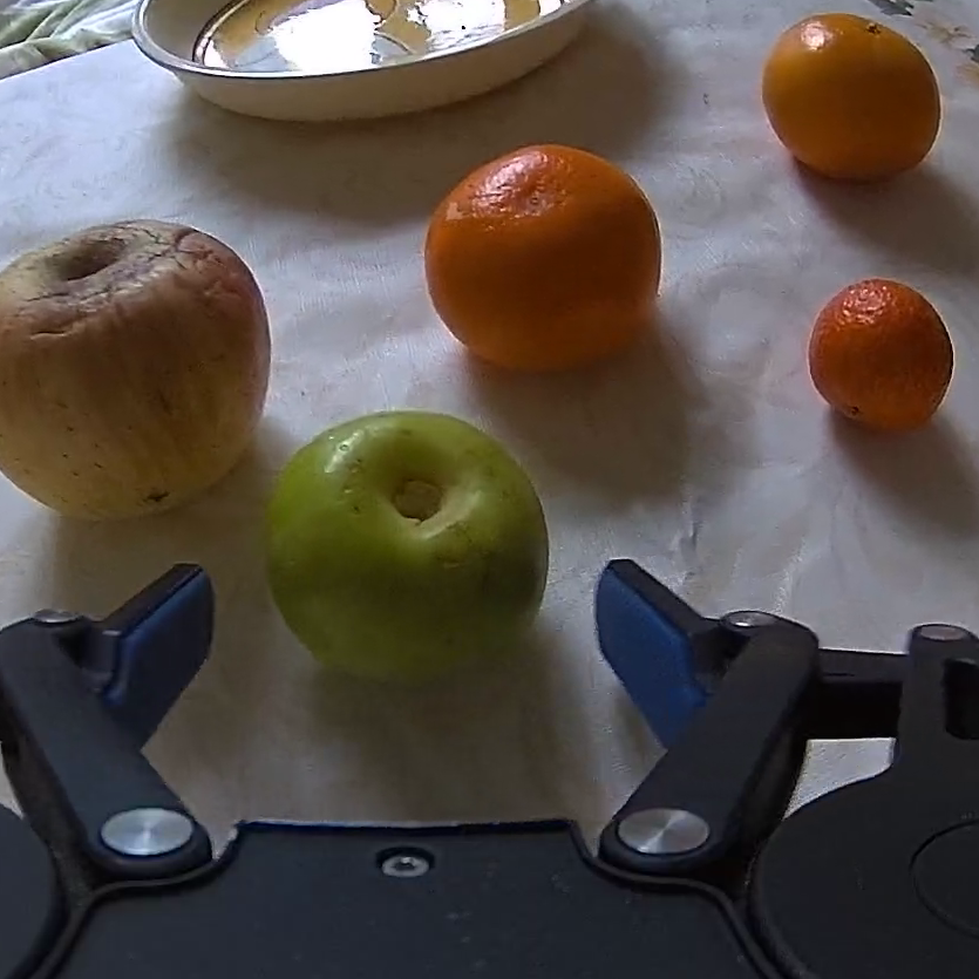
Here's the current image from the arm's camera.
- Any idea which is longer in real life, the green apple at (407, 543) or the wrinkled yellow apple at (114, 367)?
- The wrinkled yellow apple
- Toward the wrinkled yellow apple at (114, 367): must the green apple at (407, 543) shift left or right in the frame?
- Left
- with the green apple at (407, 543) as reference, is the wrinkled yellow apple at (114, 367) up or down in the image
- Up
